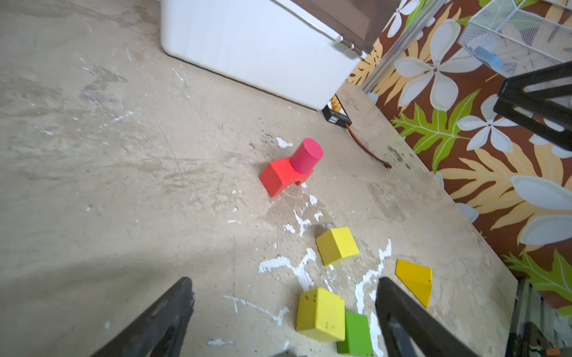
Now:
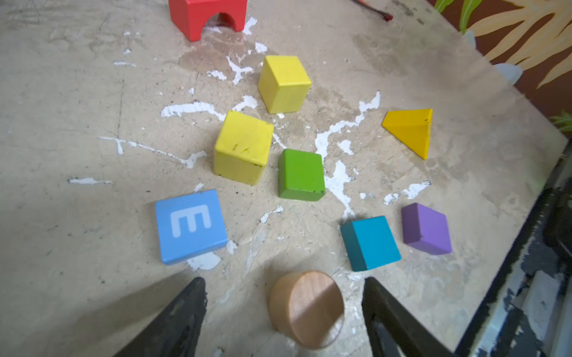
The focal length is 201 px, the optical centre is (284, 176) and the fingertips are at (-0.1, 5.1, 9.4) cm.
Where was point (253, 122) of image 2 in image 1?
[333, 297]
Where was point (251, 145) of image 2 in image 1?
[335, 322]
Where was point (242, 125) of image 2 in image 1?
[328, 302]
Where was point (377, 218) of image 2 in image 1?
out of view
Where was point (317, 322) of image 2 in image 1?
out of view
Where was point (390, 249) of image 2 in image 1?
out of view
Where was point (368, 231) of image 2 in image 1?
out of view
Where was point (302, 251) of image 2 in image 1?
out of view
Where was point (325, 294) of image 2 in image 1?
out of view
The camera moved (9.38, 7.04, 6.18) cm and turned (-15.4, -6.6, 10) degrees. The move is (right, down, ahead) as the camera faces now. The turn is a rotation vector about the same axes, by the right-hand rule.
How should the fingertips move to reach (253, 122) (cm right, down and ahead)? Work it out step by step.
Match in image 1: (333, 297)
Lens distortion: small
With the camera's turn undone = (333, 297) rotated by (15.4, 6.6, -10) degrees = (366, 224)
Parallax in x = 366 - 253 = 113 px
Pixels from centre = 366 - 284 = 82 px
Depth = (focal length * move right - pixels from centre * move ahead) / parallax = (201 * 9.38 - 82 * 6.18) / 113 = (1885.38 - 506.76) / 113 = 1378.62 / 113 = 12.2 cm
Right of the camera ~ -1.9 cm
Down from the camera ~ -3.1 cm
From the fingertips = (right, down, depth) - fingertips = (-1.9, -3.1, 12.2) - (-0.1, 5.1, 9.4) = (-1.8, -8.2, 2.8) cm
Between the fingers? no
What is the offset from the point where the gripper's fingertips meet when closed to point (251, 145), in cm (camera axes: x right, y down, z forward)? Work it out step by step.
Match in image 1: (335, 322)
Lens distortion: small
With the camera's turn undone = (335, 322) rotated by (15.4, 6.6, -10) degrees = (370, 244)
Parallax in x = 370 - 251 = 119 px
Pixels from centre = 370 - 284 = 86 px
Depth = (focal length * move right - pixels from centre * move ahead) / parallax = (201 * 9.38 - 86 * 6.18) / 119 = (1885.38 - 531.48) / 119 = 1353.9 / 119 = 11.4 cm
Right of the camera ~ -1.9 cm
Down from the camera ~ -1.6 cm
From the fingertips = (right, down, depth) - fingertips = (-1.9, -1.6, 11.4) - (-0.1, 5.1, 9.4) = (-1.8, -6.7, 2.0) cm
Between the fingers? no
